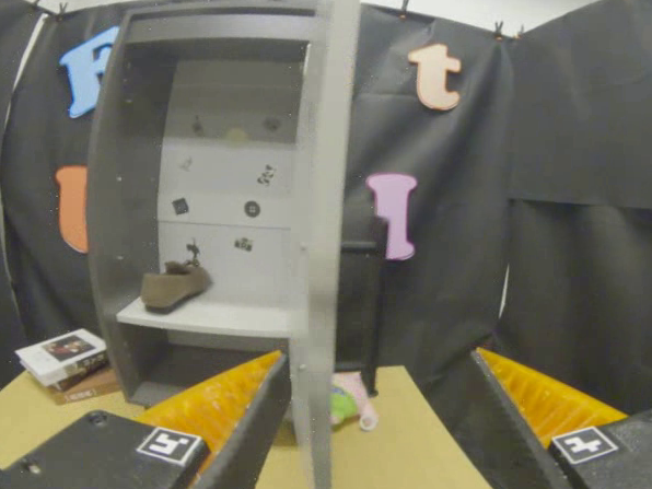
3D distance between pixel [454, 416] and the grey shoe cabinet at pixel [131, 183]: 158.8 cm
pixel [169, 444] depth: 7.3 cm
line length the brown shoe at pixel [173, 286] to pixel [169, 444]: 63.4 cm
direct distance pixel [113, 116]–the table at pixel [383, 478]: 90.5 cm
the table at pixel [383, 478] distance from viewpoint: 54.1 cm
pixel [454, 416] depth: 137.7 cm
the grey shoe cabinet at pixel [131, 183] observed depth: 64.6 cm
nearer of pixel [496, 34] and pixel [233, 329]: pixel [233, 329]
